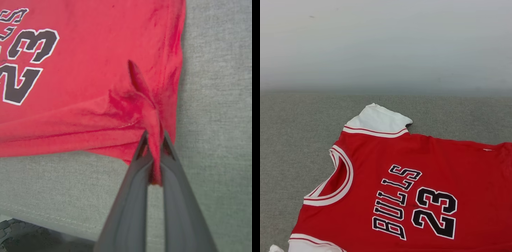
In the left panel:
how far away is the garment at pixel (52, 70) from the camera in this shot
Answer: 7.5 inches
how far away is the spot at pixel (43, 78) from the camera in this shot
Answer: 7.6 inches
how far away is the spot at pixel (48, 49) from the camera in this shot
Answer: 7.9 inches
how far away is the spot at pixel (144, 53) from the camera in this shot
Answer: 5.7 inches
